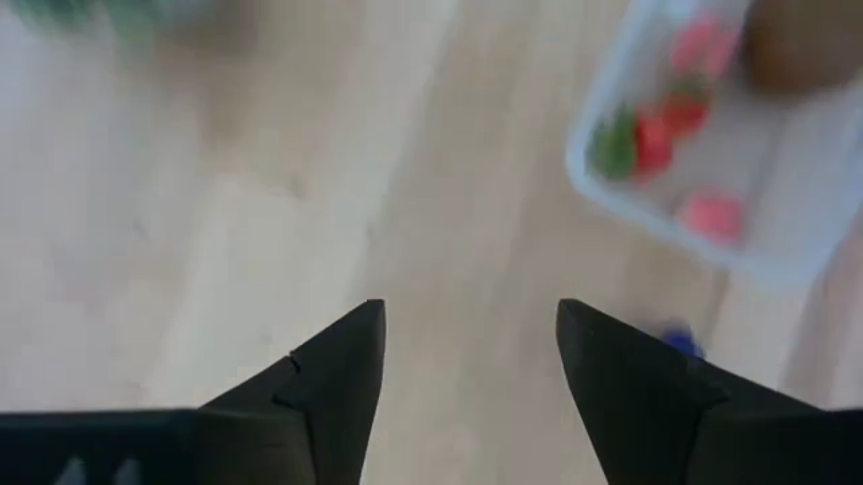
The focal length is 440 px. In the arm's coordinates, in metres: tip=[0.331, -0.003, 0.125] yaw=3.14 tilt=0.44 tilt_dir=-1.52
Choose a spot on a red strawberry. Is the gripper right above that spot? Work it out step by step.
Red strawberry: at (654, 140)
Where the gripper would land: (460, 303)
Offset right in the image ≈ 0.100 m
Offset up in the image ≈ 0.082 m
Image right, in the arm's axes = (cos(yaw), sin(yaw)) = (cos(3.14), sin(3.14)) = (-1.000, 0.002)
Image up, in the arm's axes = (-sin(yaw), cos(yaw)) = (-0.002, -1.000)
Move = offset right × image right + offset up × image up = 0.100 × (-1.000, 0.002) + 0.082 × (-0.002, -1.000) = (-0.100, -0.082) m
New position = tip + move = (0.331, -0.003) + (-0.100, -0.082) = (0.231, -0.085) m
Distance to move = √((-0.100)² + (-0.082)²) = 0.129 m
Lined up (within 0.02 m)? 0.129 ≥ 0.02, so no
